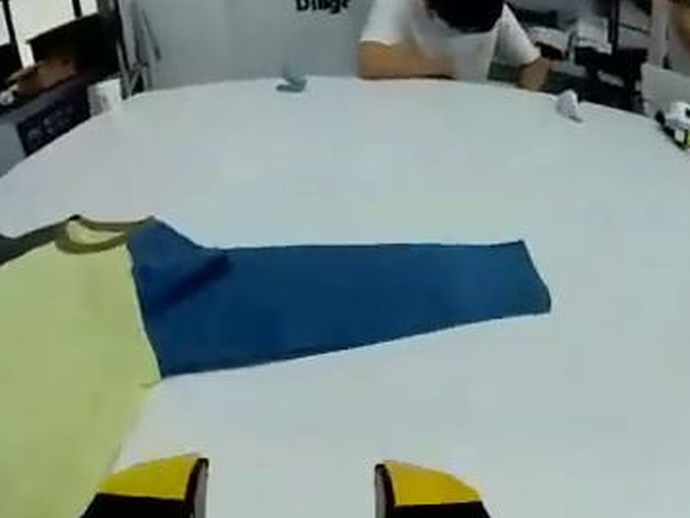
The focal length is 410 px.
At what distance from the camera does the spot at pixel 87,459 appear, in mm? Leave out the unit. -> 191
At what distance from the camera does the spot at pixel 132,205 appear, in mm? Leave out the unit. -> 456
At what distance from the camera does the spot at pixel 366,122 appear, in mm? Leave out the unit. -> 653
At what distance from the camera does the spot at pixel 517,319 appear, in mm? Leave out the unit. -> 292
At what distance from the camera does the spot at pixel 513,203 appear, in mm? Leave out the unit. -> 431
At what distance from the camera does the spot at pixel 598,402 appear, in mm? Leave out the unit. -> 227
